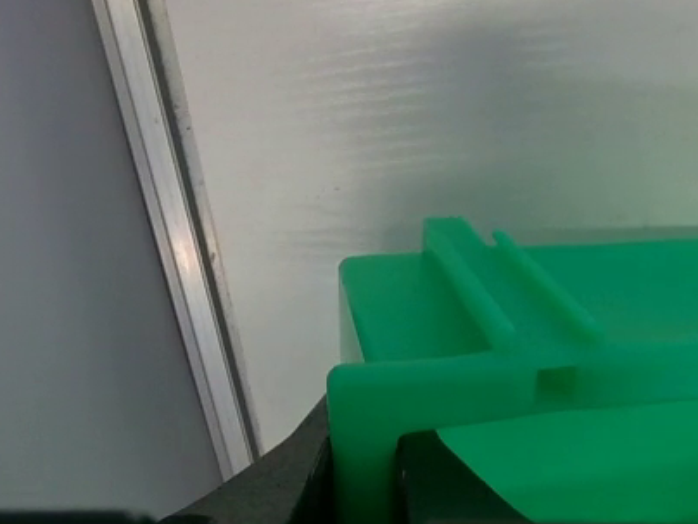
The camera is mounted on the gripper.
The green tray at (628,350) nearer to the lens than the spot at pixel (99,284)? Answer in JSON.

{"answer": true}

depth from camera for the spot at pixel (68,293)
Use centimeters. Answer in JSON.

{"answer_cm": 22.6}

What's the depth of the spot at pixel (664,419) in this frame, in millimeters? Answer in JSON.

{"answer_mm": 182}

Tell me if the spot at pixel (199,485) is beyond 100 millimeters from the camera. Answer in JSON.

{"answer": true}

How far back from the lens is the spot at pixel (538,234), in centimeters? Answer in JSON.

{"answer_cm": 20.7}

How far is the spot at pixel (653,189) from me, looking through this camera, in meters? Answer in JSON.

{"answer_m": 0.197}

